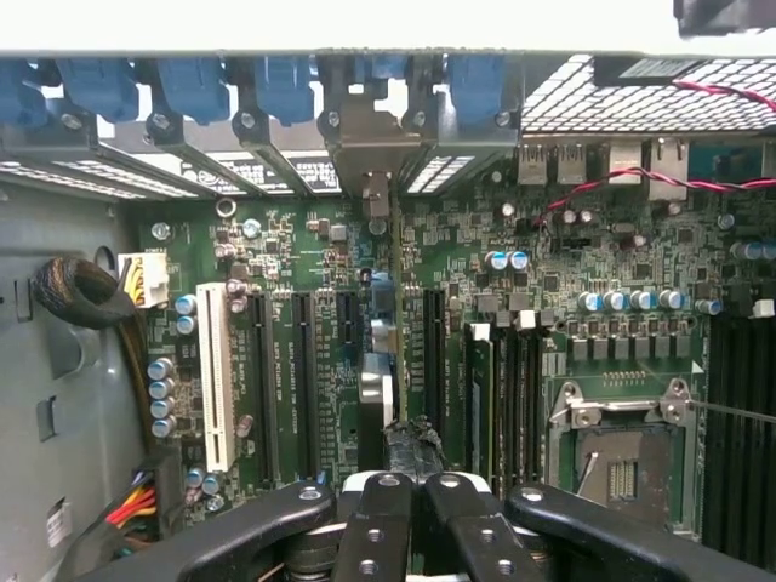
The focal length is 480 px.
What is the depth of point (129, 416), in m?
0.22
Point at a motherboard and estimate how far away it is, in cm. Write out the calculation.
Pixel: (540, 334)
Endpoints: (149, 336), (708, 352)
Size in the image = sqrt((708 - 149)**2 + (352 - 336)**2) = 559 px
Actual size ~ 27.4 cm
Distance from the camera = focal length * actual size / size in the image = 480 * 27.4 / 559 = 23.5 cm
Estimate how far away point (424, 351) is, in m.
0.23
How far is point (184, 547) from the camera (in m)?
0.07
